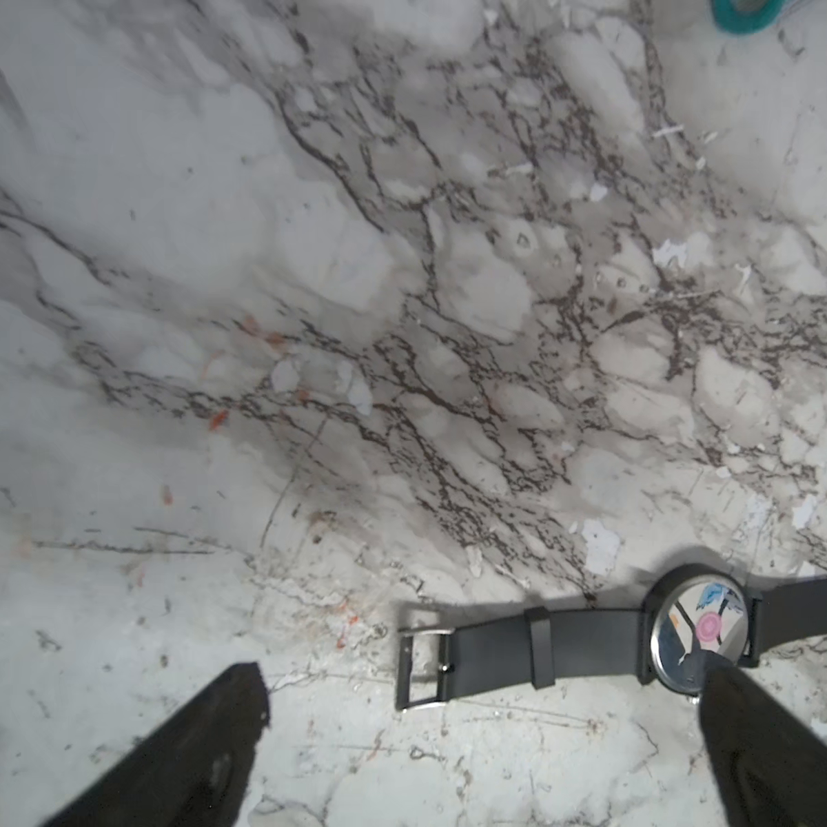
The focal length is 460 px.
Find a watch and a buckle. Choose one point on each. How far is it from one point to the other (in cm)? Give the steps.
Watch: at (704, 624), depth ≈ 15.6 cm
Buckle: at (438, 699), depth ≈ 13.9 cm
Offset in the image plane ≈ 8.9 cm
Depth offset = 15.6 - 13.9 = 1.7 cm
Total distance = sqrt(offset in the image plane^2 + depth offset^2) = sqrt(8.9^2 + 1.7^2) = 9.1 cm
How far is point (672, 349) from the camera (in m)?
0.152
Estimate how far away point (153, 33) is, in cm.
11.0
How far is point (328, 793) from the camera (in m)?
0.136
